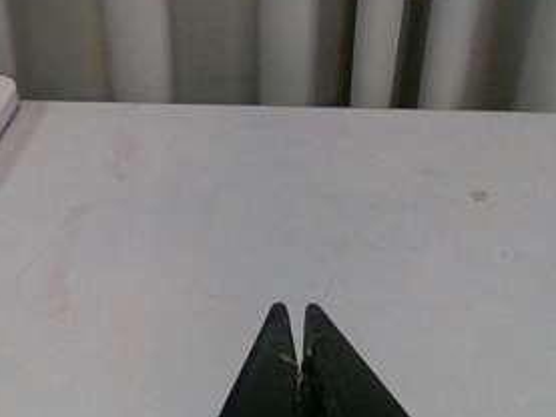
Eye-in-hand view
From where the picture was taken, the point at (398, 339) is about 358 millimeters away.
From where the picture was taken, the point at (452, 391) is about 336 millimeters away.
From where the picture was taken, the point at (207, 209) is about 429 millimeters away.
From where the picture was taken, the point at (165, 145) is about 481 millimeters away.
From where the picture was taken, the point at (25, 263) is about 389 millimeters away.
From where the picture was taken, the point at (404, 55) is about 557 millimeters away.
